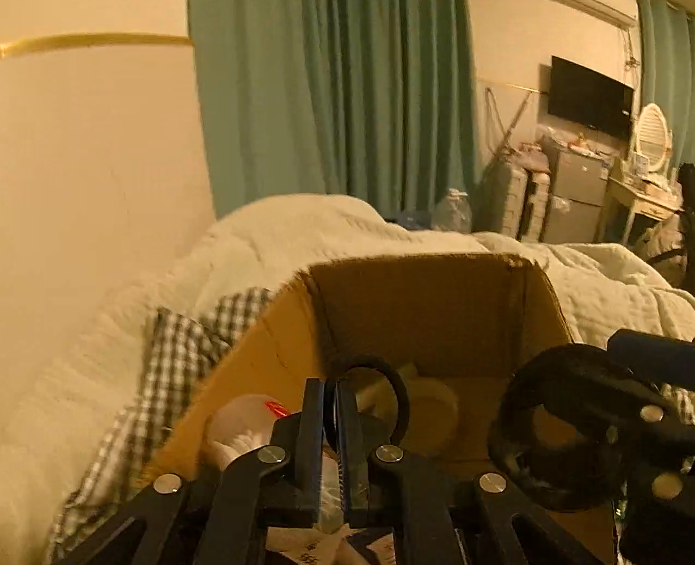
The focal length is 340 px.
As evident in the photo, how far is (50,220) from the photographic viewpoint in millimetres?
330

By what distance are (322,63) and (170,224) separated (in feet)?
4.777

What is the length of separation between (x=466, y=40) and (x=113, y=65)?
1.945m

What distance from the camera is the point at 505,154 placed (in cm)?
175.5

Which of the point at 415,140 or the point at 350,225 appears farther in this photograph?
the point at 415,140

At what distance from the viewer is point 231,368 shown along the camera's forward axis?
207 mm

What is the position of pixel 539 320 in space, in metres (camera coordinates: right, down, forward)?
(0.155, 0.029, 0.238)

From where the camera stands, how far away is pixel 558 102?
162.0 cm

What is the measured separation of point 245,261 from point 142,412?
31.0cm

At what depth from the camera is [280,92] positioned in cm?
123.9

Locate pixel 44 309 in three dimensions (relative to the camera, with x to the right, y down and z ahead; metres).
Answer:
(-0.424, 0.031, 0.326)

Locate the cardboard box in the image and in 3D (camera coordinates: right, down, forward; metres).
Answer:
[253,361], at (-0.067, 0.057, 0.231)

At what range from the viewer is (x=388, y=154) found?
2.079 m

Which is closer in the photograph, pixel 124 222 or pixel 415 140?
pixel 124 222

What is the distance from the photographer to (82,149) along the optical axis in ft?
1.199

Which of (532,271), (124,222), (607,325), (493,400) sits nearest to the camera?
(532,271)

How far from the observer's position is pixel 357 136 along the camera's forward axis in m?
2.018

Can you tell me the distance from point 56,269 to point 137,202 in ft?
0.668
